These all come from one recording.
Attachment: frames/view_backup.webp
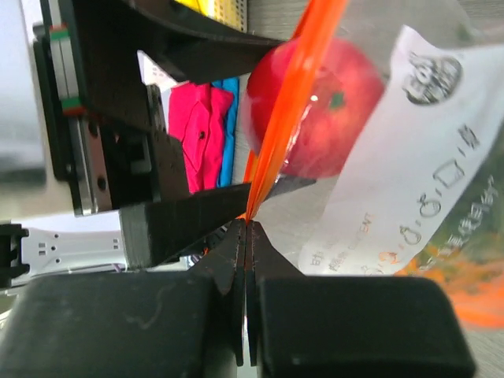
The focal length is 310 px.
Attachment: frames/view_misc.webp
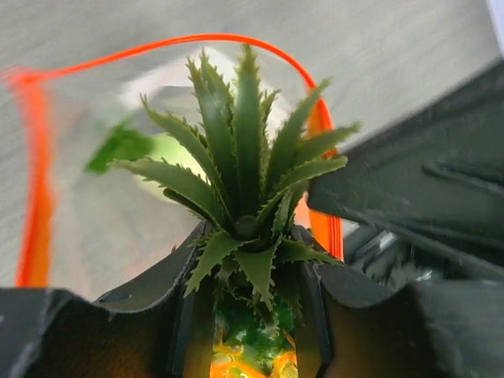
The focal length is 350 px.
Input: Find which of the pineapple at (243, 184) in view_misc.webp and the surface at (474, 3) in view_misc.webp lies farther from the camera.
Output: surface at (474, 3) in view_misc.webp
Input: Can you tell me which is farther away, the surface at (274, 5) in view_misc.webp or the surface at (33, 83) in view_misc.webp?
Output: surface at (274, 5) in view_misc.webp
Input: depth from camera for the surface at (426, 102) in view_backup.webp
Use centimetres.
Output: 11.5
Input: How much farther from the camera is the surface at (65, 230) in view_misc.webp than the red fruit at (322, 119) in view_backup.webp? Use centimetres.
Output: 19.7
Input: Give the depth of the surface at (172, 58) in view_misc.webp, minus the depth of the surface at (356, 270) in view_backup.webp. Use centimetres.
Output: 20.7
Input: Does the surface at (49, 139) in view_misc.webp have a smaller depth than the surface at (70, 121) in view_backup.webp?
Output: No.
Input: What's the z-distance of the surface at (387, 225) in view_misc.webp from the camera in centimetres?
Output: 10.8
